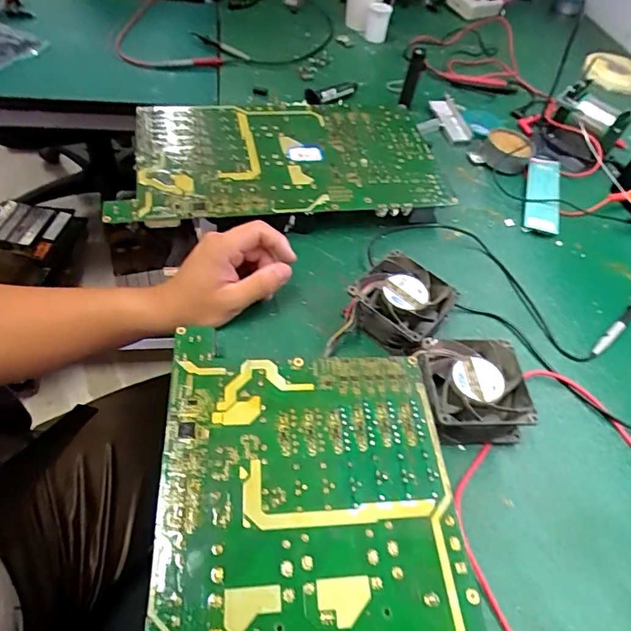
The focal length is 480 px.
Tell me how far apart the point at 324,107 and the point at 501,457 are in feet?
1.51

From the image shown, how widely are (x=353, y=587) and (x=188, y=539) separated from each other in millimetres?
105

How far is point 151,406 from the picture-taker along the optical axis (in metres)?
0.63

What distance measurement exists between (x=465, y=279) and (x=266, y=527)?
338mm

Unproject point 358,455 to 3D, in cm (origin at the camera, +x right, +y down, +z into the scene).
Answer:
(3.1, 10.0, 34.5)

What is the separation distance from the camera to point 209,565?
0.956 ft

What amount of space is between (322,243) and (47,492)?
0.39 meters

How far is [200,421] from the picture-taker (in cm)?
34.6

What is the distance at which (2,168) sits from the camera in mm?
1600

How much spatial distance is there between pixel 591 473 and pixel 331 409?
22.7 centimetres

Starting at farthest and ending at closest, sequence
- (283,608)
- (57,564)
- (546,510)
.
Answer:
(57,564) > (546,510) > (283,608)

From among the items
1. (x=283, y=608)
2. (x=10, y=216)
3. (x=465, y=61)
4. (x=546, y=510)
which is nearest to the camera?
(x=283, y=608)

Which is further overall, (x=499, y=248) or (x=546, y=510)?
(x=499, y=248)

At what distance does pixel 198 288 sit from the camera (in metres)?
0.42

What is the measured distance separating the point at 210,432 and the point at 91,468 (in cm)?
27.5

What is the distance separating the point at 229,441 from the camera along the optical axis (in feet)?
1.11

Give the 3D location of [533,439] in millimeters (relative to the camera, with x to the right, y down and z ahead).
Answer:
(185, 105, 409)

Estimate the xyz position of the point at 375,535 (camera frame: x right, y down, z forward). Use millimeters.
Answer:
(39, 143, 313)

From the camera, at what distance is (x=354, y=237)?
531mm

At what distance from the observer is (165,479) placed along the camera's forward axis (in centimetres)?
31.9

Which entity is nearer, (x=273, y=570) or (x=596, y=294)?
(x=273, y=570)

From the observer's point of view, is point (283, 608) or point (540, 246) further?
point (540, 246)

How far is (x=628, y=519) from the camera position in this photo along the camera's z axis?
37.8 cm
